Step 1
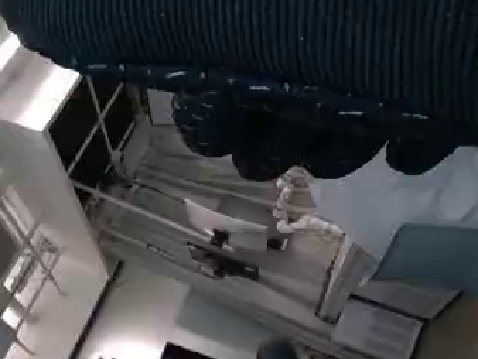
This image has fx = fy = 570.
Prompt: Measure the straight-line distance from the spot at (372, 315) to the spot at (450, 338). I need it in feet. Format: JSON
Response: {"value_ft": 2.2}

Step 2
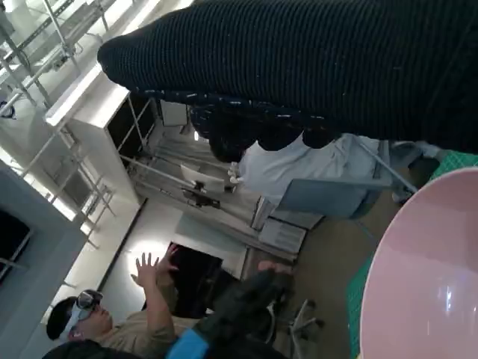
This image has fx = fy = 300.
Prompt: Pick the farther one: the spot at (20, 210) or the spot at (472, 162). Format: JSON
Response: {"value": "spot at (20, 210)"}

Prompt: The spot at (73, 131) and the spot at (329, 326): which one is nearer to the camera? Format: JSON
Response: {"value": "spot at (329, 326)"}

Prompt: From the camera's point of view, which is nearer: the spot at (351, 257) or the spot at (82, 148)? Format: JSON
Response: {"value": "spot at (351, 257)"}

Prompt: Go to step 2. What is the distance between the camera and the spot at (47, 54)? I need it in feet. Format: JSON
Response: {"value_ft": 8.5}

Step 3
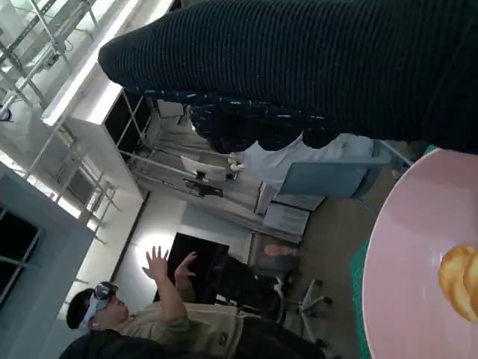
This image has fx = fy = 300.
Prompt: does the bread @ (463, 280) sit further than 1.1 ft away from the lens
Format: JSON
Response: {"value": false}

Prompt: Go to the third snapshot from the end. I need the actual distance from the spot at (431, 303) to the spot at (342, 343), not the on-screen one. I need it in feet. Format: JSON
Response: {"value_ft": 2.2}

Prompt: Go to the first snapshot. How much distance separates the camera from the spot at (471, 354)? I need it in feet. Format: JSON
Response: {"value_ft": 8.9}

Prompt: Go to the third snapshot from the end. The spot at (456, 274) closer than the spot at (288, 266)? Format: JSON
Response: {"value": true}

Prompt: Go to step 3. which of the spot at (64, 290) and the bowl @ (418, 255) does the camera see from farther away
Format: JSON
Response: {"value": "spot at (64, 290)"}

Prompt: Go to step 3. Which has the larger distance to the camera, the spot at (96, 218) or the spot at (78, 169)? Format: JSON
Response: {"value": "spot at (96, 218)"}

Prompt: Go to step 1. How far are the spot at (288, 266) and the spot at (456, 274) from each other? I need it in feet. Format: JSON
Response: {"value_ft": 9.5}

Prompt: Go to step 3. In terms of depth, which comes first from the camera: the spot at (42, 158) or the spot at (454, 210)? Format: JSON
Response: {"value": "spot at (454, 210)"}

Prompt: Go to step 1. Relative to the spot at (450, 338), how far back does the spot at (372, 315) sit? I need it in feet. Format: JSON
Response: {"value_ft": 2.0}

